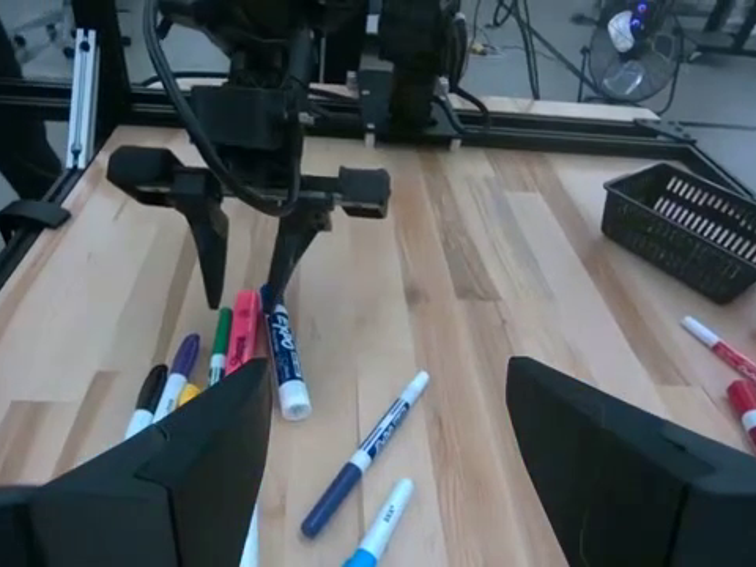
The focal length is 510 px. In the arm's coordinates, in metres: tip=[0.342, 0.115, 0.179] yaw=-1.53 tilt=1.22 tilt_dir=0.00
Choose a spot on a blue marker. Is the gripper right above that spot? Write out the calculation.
Blue marker: at (340, 487)
Going straight down, the gripper lands: below the image
Error right in the image ≈ 0.009 m
Error up in the image ≈ 0.072 m
Image right, in the arm's axes = (cos(yaw), sin(yaw)) = (cos(-1.53), sin(-1.53)) = (0.041, -0.999)
Image up, in the arm's axes = (-sin(yaw), cos(yaw)) = (0.999, 0.041)
Move = error right × image right + error up × image up = 0.009 × (0.041, -0.999) + 0.072 × (0.999, 0.041) = (0.072, -0.006) m
New position = tip + move = (0.342, 0.115) + (0.072, -0.006) = (0.414, 0.109) m
Distance to move = √(0.072² + (-0.006)²) = 0.072 m
Lined up (within 0.02 m)? 0.072 ≥ 0.02, so no
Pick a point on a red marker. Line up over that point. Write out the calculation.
Red marker: at (739, 363)
Going straight down, the gripper lands: below the image
Error right in the image ≈ 0.316 m
Error up in the image ≈ 0.184 m
Image right, in the arm's axes = (cos(yaw), sin(yaw)) = (cos(-1.53), sin(-1.53)) = (0.041, -0.999)
Image up, in the arm's axes = (-sin(yaw), cos(yaw)) = (0.999, 0.041)
Move = error right × image right + error up × image up = 0.316 × (0.041, -0.999) + 0.184 × (0.999, 0.041) = (0.197, -0.308) m
New position = tip + move = (0.342, 0.115) + (0.197, -0.308) = (0.539, -0.193) m
Distance to move = √(0.197² + (-0.308)²) = 0.366 m
Already lined up (within 0.02 m)? 0.366 ≥ 0.02, so no
